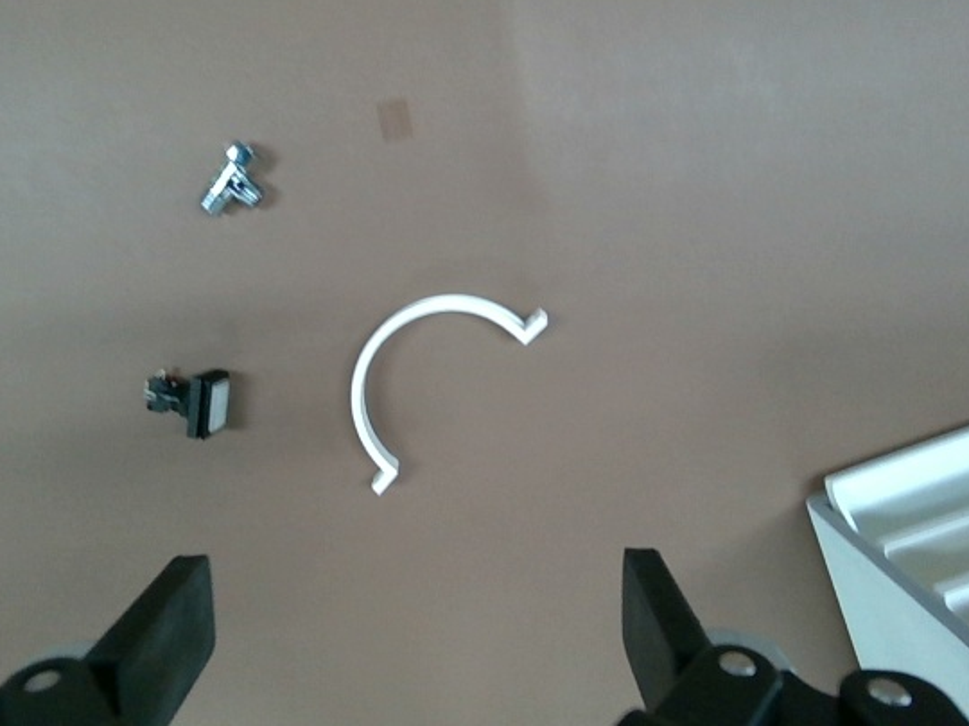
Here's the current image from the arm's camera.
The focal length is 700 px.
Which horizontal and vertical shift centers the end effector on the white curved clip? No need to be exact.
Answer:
right by 0 millimetres; up by 28 millimetres
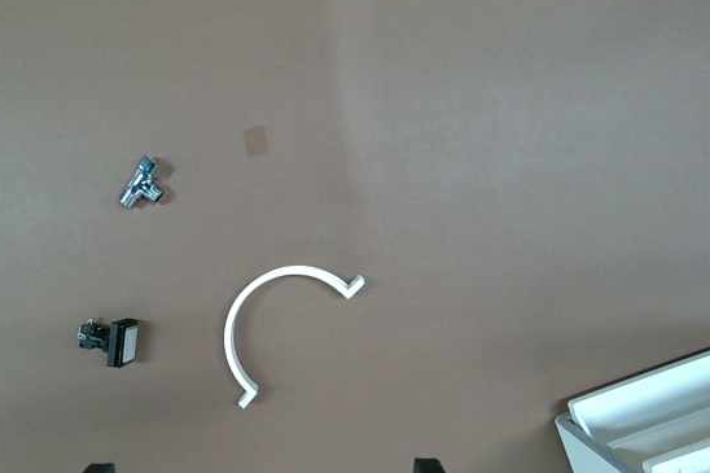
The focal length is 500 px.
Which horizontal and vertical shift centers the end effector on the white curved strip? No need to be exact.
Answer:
right by 64 millimetres; up by 19 millimetres
